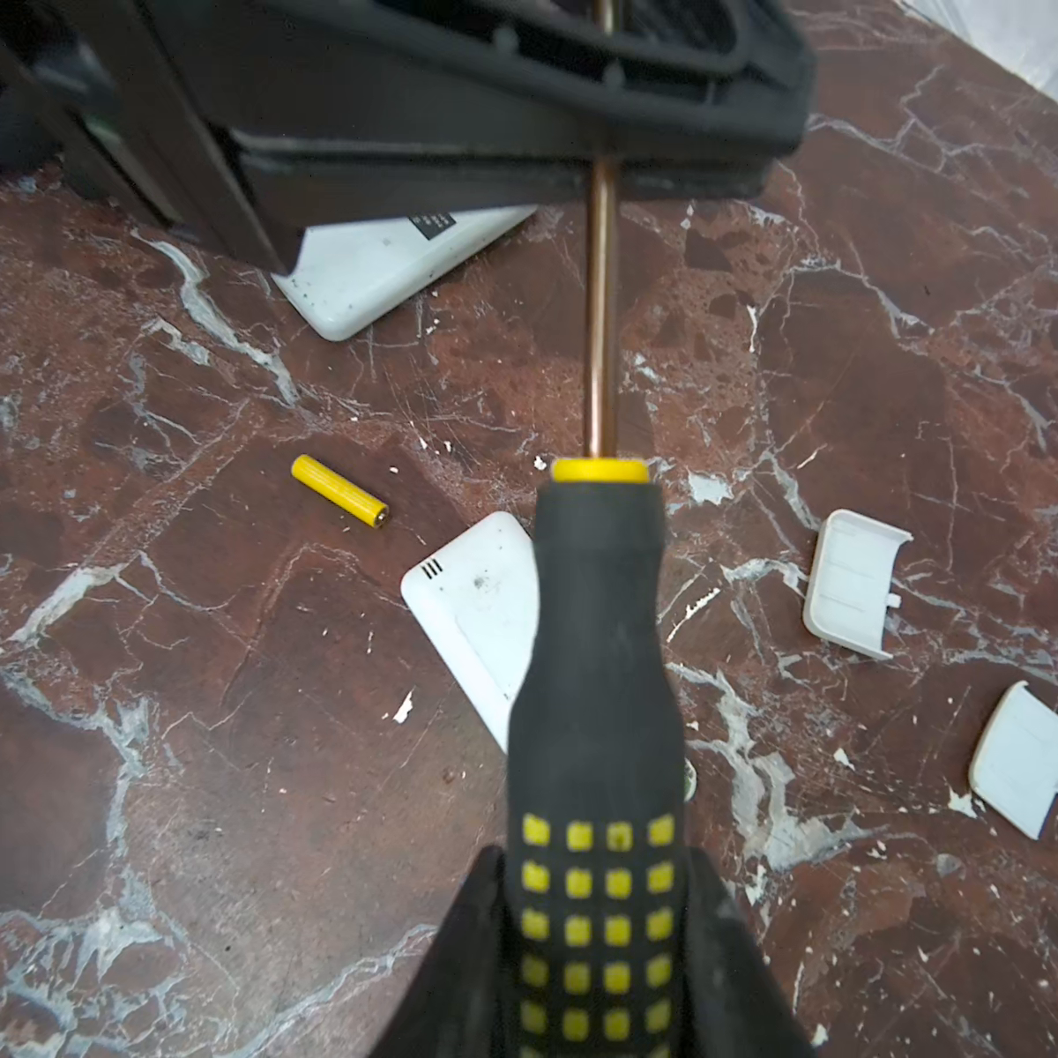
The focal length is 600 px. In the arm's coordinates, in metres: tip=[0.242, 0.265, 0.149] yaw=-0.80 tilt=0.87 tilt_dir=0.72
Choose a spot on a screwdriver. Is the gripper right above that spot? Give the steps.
Screwdriver: at (599, 641)
Spot straight below the gripper: (577, 874)
Offset right in the image: about 0.002 m
Offset up in the image: about 0.028 m
Image right, in the arm's axes = (cos(yaw), sin(yaw)) = (cos(-0.80), sin(-0.80)) = (0.697, -0.717)
Image up, in the arm's axes = (-sin(yaw), cos(yaw)) = (0.717, 0.697)
Move = offset right * image right + offset up * image up = 0.002 * (0.697, -0.717) + 0.028 * (0.717, 0.697) = (0.021, 0.018) m
Target = tip + move = (0.242, 0.265) + (0.021, 0.018) = (0.263, 0.283) m
Distance to move = sqrt(0.021^2 + 0.018^2) = 0.028 m
Lined up (within 0.02 m)? 0.028 >= 0.02, so no
